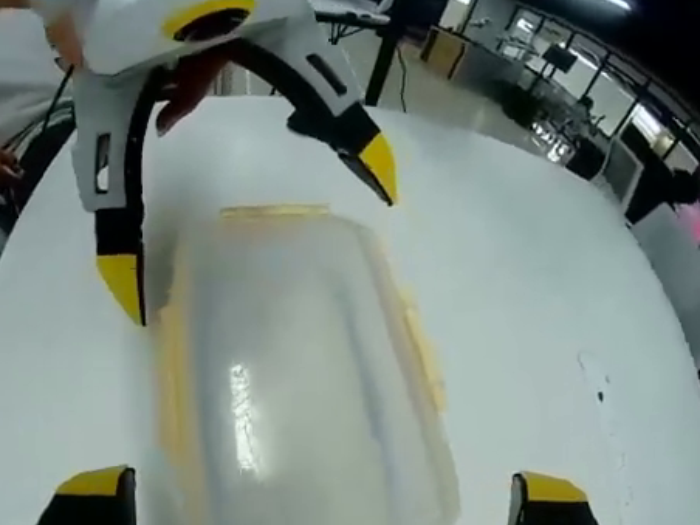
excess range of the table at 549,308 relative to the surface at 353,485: 0.154 metres
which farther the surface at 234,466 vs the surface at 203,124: The surface at 203,124
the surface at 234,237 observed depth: 0.253 metres
